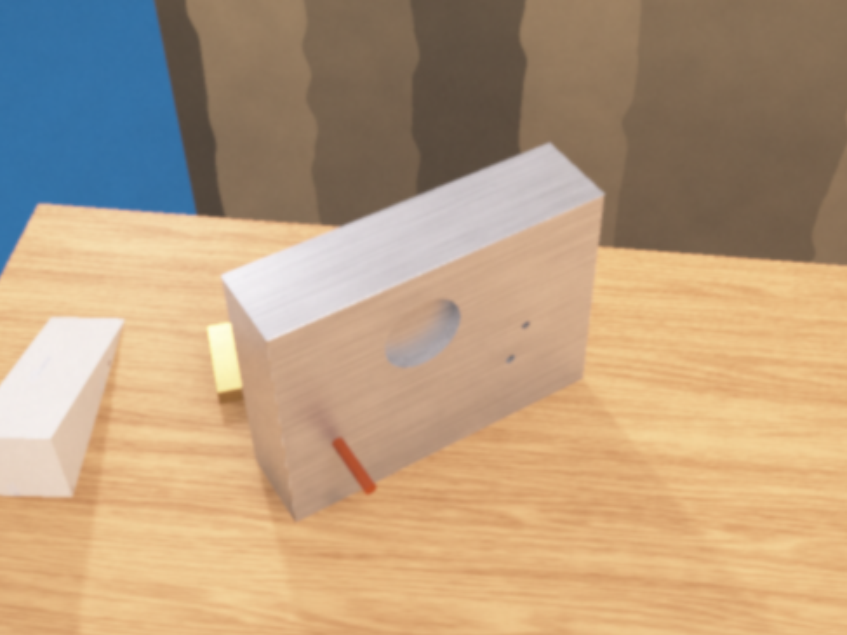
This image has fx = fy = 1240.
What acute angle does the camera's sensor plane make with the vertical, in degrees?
47
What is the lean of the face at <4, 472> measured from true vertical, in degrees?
0
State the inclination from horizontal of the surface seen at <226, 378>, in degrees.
0
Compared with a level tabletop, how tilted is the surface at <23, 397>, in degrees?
21
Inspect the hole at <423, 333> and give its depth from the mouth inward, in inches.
0.3
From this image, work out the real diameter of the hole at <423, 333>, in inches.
1.9
